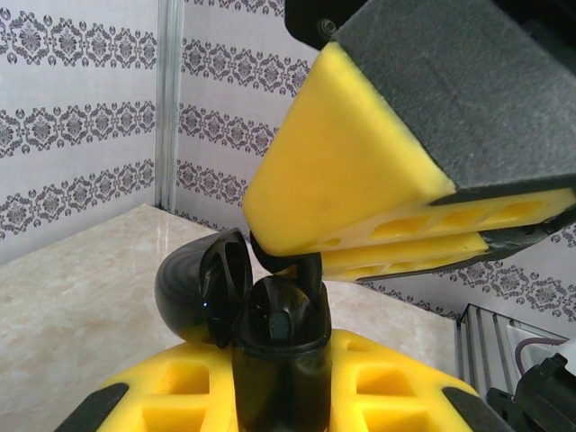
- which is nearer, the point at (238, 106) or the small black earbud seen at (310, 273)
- The small black earbud seen at (310, 273)
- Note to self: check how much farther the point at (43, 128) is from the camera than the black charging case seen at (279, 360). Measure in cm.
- Around 52 centimeters
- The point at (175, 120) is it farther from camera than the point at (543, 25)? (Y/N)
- Y
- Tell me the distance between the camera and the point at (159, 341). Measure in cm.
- Around 48 centimeters
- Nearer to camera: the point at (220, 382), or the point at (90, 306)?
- The point at (220, 382)
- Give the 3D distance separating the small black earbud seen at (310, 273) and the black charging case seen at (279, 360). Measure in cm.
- Around 2 centimeters
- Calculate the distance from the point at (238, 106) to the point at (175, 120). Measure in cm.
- Around 17 centimeters
